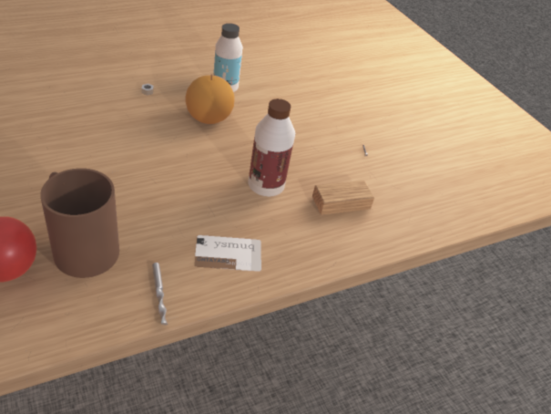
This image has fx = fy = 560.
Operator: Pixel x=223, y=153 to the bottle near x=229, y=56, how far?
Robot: Roughly 18.8 cm
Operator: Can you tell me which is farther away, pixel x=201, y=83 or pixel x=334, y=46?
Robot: Pixel x=334, y=46
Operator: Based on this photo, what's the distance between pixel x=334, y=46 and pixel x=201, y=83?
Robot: Roughly 41.0 cm
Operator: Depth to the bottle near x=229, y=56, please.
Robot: Roughly 94.9 cm
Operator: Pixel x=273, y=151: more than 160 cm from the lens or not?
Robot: No
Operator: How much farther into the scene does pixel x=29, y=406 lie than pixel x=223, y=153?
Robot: Roughly 59.9 cm
